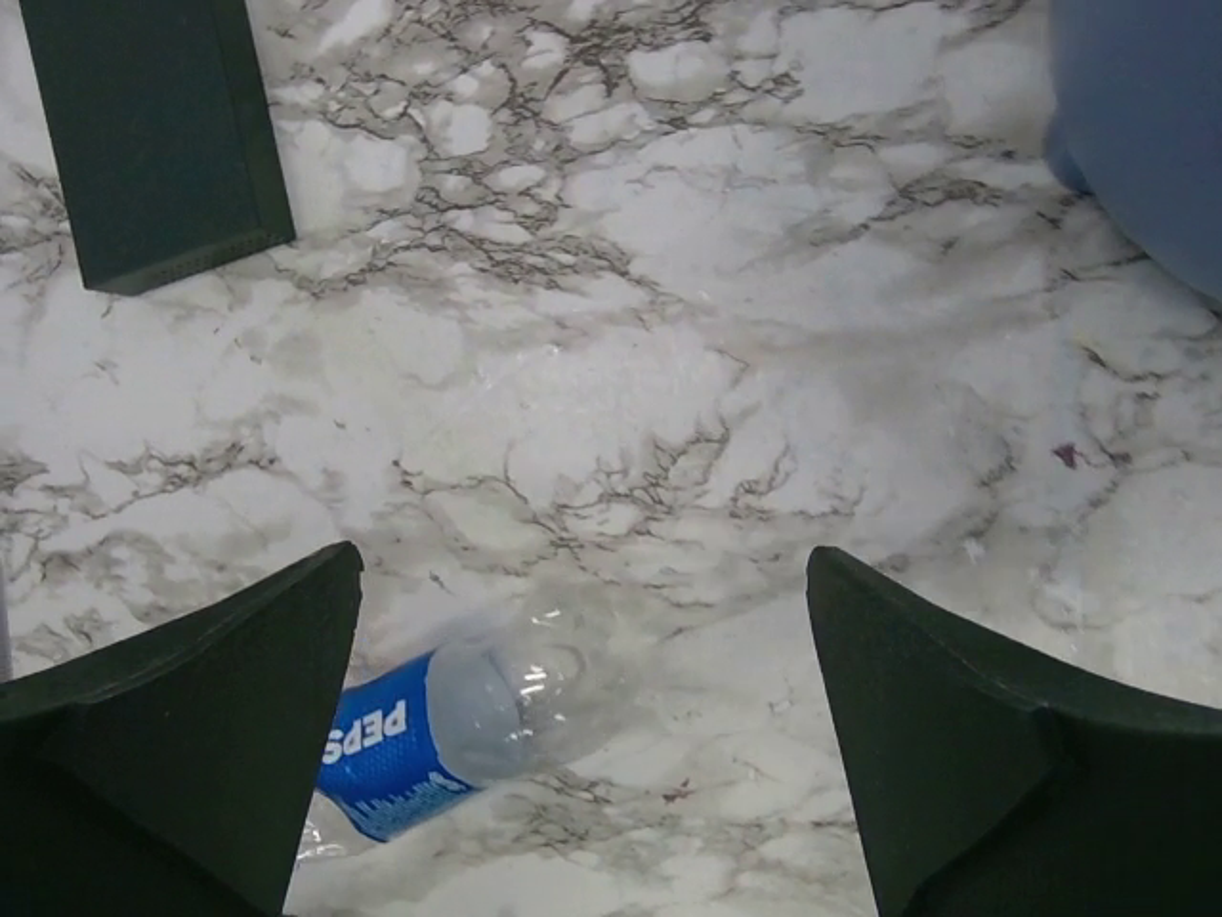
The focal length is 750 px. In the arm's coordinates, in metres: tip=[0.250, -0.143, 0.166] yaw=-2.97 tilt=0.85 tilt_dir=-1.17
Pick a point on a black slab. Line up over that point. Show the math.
Black slab: pixel (155, 134)
Going straight down, the gripper lands at: (697, 495)
Gap right in the picture ≈ -0.236 m
Gap up in the picture ≈ 0.157 m
Picture right, in the arm's axes = (cos(yaw), sin(yaw)) = (cos(-2.97), sin(-2.97)) = (-0.985, -0.171)
Picture up, in the arm's axes = (-sin(yaw), cos(yaw)) = (0.171, -0.985)
Move = gap right × picture right + gap up × picture up = -0.236 × (-0.985, -0.171) + 0.157 × (0.171, -0.985) = (0.259, -0.114) m
Target = tip + move = (0.250, -0.143) + (0.259, -0.114) = (0.509, -0.257) m
Length of the move = √(0.259² + (-0.114)²) = 0.283 m
Lined up before the move (within 0.02 m)? 0.283 ≥ 0.02, so no
